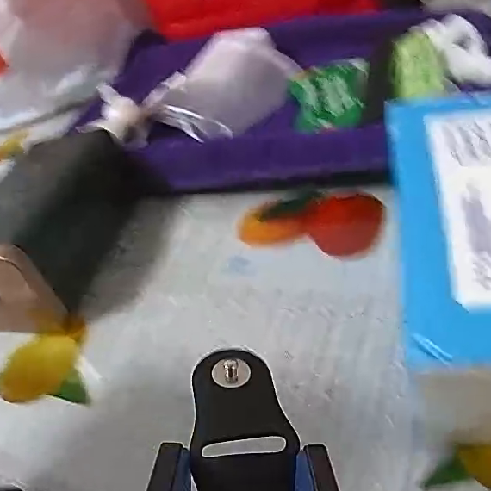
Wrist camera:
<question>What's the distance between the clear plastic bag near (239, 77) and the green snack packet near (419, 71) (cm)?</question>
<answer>About 15.1 centimeters</answer>
